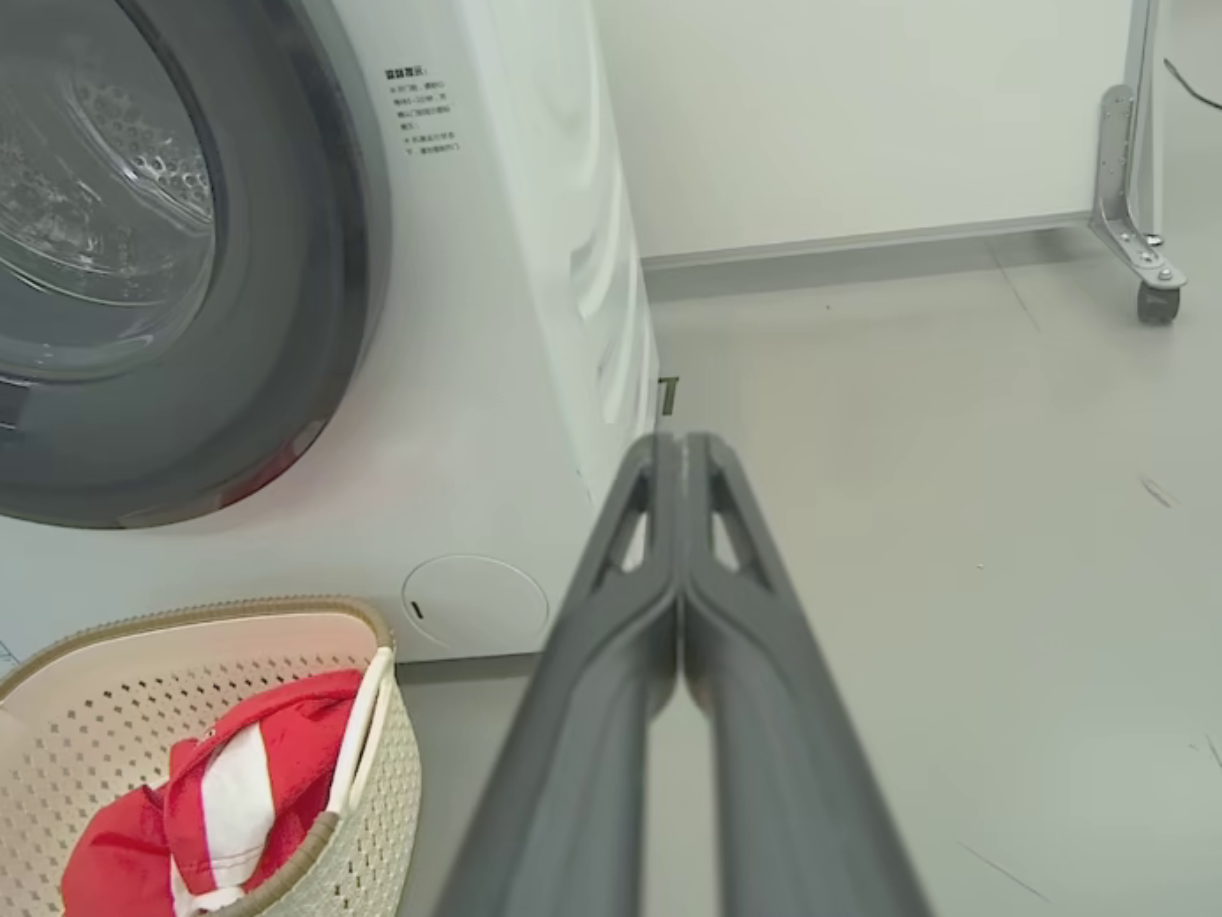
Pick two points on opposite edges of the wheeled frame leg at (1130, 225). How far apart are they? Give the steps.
Physical size ≈ 25.8 cm
Endpoints: (1100, 113), (1157, 324)
Apparent size = √((1157 - 1100)² + (324 - 113)²) = 219 px
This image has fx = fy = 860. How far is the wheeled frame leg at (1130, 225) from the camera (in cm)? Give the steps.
Distance from the camera = focal length · physical size / apparent size = 860 · 25.8 / 219 = 101.3 cm
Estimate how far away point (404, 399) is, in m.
0.542
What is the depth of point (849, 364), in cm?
102.2
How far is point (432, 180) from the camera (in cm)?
45.9
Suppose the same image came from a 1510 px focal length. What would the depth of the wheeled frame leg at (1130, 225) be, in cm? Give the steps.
Distance from the camera = focal length · physical size / apparent size = 1510 · 25.8 / 219 = 177.9 cm
